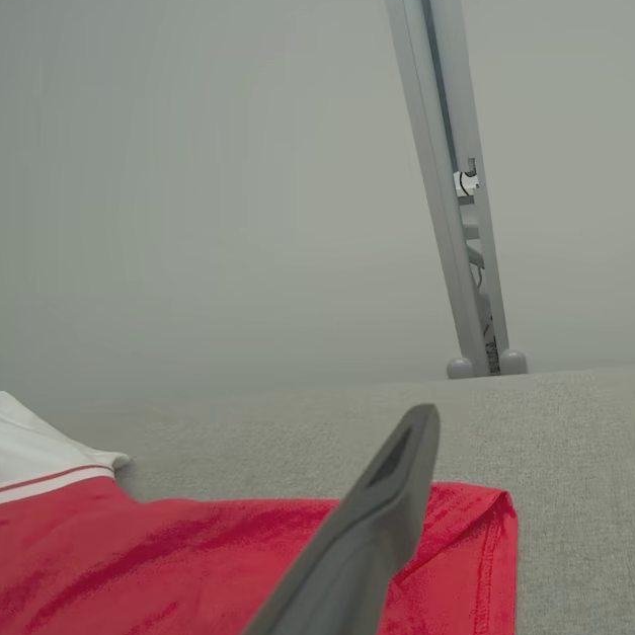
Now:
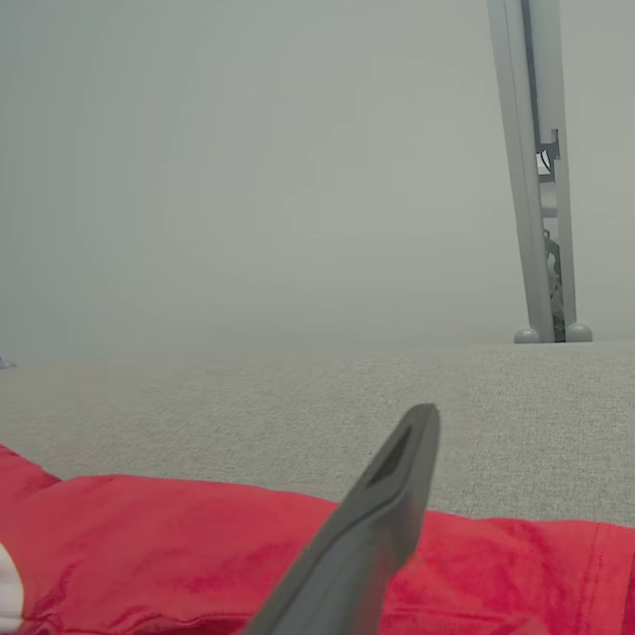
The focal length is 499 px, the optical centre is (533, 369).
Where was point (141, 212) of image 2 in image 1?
[37, 252]
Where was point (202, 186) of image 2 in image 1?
[101, 223]
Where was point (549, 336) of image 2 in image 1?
[483, 365]
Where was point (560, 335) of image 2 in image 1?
[494, 363]
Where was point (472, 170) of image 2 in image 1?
[389, 197]
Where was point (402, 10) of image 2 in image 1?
[303, 36]
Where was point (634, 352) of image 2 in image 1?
[548, 386]
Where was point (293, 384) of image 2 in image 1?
[189, 439]
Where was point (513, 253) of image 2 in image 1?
[439, 279]
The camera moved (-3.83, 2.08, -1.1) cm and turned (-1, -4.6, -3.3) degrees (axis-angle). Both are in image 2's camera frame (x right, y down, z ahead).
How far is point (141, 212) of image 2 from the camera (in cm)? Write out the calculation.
In image 1: (37, 252)
Lens distortion: too large to triangulate
Depth by eye ≈ 72.9 cm
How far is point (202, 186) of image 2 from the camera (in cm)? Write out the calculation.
In image 1: (101, 223)
Lens distortion: too large to triangulate
Depth by eye ≈ 70.2 cm
